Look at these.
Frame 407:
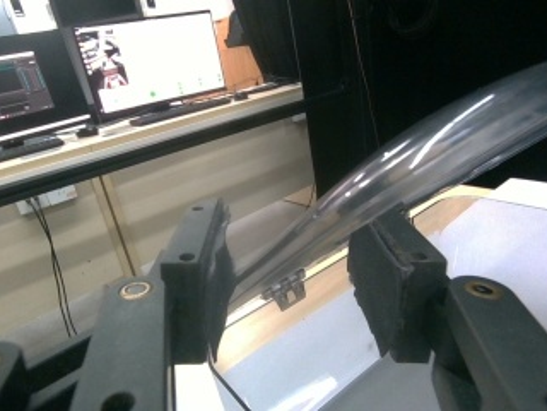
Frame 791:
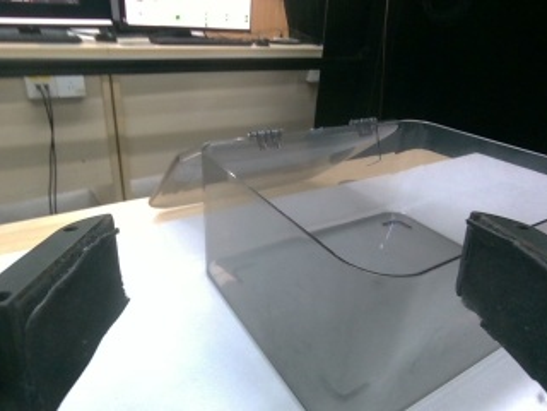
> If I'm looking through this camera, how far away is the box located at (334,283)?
about 0.15 m
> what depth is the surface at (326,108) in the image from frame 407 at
about 1.33 m
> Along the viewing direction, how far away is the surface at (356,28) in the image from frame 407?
about 1.25 m
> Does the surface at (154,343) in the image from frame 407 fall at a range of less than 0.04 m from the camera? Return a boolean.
false
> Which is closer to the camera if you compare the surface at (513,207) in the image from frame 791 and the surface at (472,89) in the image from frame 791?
the surface at (513,207) in the image from frame 791
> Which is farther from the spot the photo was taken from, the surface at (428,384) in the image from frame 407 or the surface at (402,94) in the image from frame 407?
the surface at (402,94) in the image from frame 407
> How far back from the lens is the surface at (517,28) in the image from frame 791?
about 1.16 m
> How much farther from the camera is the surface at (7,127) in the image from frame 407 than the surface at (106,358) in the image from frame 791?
1.10 m
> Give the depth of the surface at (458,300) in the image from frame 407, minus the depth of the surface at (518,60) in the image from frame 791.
-1.11 m
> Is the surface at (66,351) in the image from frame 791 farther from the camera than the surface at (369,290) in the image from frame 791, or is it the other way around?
the surface at (369,290) in the image from frame 791
